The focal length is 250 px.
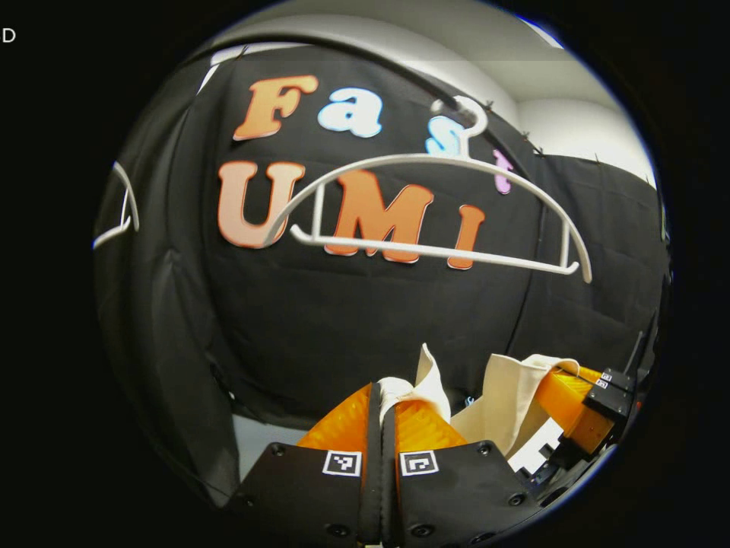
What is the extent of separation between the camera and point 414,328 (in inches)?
36.88

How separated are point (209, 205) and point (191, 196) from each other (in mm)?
109

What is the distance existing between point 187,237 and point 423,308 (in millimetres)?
966

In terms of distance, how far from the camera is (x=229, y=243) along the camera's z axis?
73.9 cm

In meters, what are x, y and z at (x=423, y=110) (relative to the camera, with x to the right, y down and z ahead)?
(0.216, -0.727, 0.725)

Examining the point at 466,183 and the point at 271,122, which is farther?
the point at 466,183

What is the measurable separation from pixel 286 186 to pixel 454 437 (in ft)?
2.531

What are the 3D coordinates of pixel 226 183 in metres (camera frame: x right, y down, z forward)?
(-0.455, -0.333, 0.650)

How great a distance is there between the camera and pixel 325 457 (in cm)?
6.2

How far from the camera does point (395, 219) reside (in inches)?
31.24

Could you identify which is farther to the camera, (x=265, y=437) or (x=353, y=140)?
(x=265, y=437)

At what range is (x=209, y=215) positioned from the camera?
2.289ft

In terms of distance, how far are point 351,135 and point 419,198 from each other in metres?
0.340

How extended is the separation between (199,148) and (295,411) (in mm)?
1411

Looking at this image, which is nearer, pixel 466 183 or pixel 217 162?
pixel 217 162

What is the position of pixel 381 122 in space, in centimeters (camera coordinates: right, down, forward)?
(4.6, -59.4, 68.4)

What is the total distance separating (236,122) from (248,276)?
0.635m

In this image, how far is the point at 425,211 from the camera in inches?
32.34

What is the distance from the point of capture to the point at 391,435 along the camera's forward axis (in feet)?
0.267

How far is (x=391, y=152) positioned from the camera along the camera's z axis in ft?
2.383

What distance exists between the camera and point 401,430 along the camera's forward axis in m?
0.087
